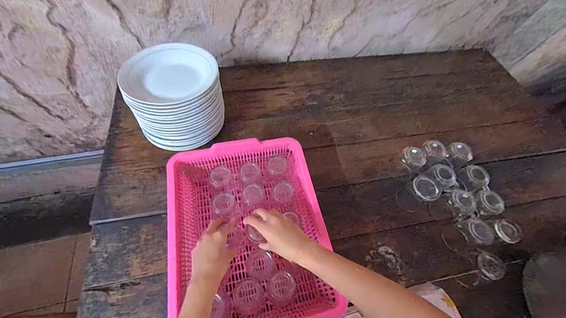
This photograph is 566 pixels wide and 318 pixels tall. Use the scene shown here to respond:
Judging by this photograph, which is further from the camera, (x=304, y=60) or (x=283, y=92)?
(x=304, y=60)

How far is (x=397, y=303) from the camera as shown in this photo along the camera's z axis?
0.32m

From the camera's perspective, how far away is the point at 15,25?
73.6 centimetres

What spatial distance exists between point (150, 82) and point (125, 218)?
34.5cm

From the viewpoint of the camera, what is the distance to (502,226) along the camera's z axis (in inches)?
23.20

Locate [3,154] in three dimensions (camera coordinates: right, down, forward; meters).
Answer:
(-1.403, -0.023, 1.227)

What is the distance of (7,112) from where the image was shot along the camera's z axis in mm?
1027

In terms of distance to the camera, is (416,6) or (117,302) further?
(416,6)

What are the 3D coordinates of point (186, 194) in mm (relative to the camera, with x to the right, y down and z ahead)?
(-234, 87, 595)

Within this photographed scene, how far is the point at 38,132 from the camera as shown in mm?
1156

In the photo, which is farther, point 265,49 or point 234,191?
point 265,49

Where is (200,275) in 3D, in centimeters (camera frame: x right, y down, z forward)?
(-13.3, 18.7, 39.1)

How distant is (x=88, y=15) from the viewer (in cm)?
74.6

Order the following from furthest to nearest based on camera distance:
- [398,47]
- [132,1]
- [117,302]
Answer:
[398,47]
[132,1]
[117,302]

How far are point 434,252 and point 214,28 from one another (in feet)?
3.12

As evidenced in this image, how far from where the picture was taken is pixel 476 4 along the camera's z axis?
3.032 feet

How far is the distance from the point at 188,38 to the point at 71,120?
28.93 inches

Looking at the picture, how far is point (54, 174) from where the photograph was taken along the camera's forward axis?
140.6cm

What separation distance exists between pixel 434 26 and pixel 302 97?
0.65 meters

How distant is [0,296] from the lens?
1.14 meters

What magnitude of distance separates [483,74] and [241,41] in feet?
3.17

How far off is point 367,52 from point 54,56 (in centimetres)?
117.5

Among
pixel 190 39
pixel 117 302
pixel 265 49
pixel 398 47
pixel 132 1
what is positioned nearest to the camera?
pixel 117 302
